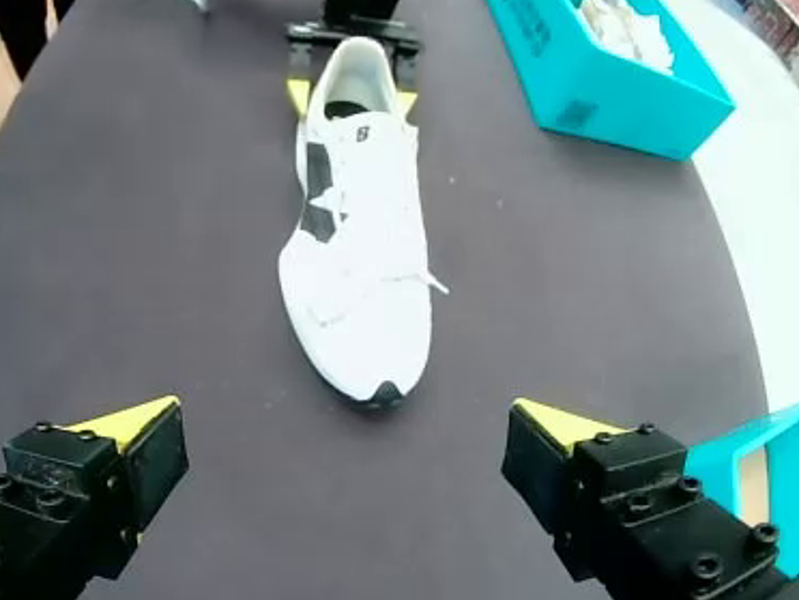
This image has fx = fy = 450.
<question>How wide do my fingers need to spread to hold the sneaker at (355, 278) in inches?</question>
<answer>3.9 inches</answer>
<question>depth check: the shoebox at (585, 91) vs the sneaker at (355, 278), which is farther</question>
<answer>the shoebox</answer>
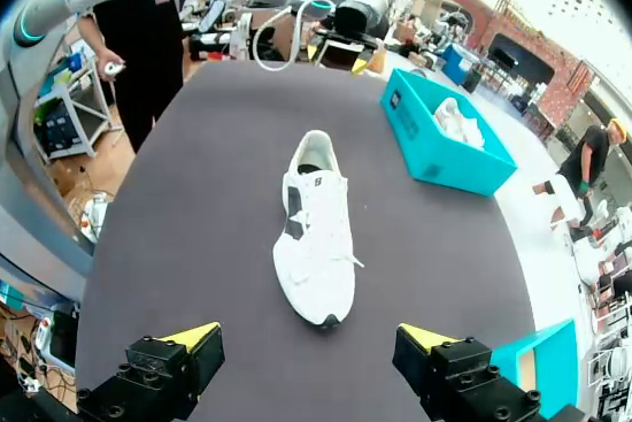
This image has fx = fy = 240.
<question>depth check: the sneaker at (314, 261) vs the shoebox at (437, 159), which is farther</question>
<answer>the shoebox</answer>
